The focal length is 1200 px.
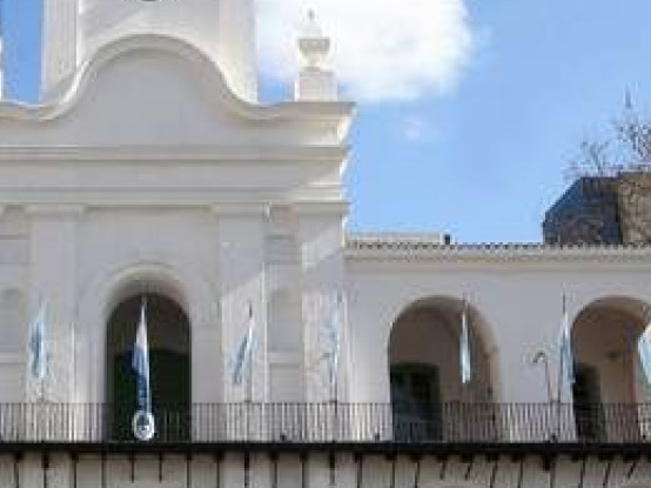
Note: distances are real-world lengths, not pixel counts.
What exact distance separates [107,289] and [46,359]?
1796 millimetres

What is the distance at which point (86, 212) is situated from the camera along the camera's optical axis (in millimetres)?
22854

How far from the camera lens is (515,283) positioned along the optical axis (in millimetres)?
23877

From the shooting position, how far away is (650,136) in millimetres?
30450

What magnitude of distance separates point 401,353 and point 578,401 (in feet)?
12.5

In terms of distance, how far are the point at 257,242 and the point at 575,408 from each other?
23.6 ft

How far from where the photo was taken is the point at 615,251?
24057 millimetres

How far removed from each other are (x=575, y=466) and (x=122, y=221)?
30.9 ft

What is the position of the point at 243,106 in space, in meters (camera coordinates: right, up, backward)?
(-1.60, 2.69, -23.43)

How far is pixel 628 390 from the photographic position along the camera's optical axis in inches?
1035

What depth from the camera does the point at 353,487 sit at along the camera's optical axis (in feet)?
71.2

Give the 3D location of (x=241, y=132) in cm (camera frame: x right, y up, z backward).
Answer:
(-165, 219, -2355)

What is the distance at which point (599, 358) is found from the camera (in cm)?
2633

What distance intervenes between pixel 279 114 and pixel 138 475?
742 cm

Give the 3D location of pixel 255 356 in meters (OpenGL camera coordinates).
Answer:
(-1.30, -2.07, -22.24)

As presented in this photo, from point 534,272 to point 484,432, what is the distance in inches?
127

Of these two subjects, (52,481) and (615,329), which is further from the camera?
(615,329)

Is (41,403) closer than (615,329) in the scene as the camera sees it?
Yes

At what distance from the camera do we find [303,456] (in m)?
21.6

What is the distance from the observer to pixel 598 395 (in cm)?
2626
